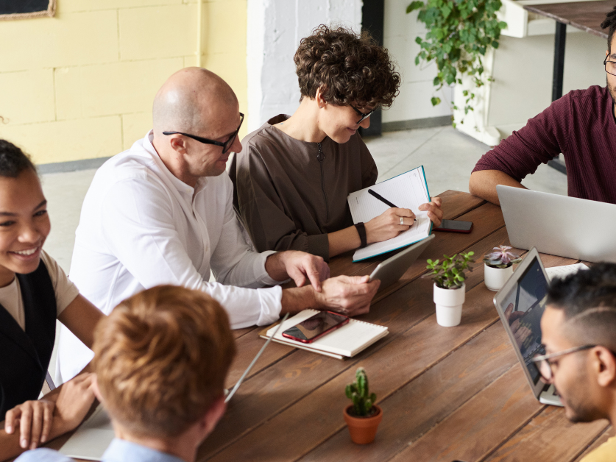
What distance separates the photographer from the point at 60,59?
15.6 feet

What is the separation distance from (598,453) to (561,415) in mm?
373

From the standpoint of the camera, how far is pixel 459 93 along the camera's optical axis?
5625 mm

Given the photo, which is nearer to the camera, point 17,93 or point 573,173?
point 573,173

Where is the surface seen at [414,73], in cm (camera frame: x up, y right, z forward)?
(115, 77, 554)

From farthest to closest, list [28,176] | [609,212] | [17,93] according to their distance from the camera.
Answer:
[17,93]
[609,212]
[28,176]

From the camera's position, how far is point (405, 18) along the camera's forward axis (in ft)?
17.6

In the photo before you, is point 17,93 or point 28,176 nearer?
point 28,176

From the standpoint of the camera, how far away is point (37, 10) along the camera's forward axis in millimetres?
4628

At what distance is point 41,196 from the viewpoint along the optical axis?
5.21 feet

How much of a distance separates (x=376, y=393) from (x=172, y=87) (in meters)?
0.93

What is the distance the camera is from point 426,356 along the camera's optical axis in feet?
5.55

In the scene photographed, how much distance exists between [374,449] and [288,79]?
3.81 m

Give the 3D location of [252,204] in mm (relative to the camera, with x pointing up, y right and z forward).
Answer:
(80, -166, 2317)

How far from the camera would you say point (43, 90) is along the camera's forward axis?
479 cm

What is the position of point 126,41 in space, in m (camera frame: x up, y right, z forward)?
(1.17, -1.12, 4.85)

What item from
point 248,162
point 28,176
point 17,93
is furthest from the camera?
point 17,93

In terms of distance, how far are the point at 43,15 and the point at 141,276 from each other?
327 cm

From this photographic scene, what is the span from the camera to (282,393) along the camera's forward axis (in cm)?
157

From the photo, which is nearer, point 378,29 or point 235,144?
point 235,144

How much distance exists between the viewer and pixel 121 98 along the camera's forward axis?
4980 mm

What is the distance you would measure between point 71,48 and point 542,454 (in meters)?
4.15

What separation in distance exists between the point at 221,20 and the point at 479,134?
1.96 m
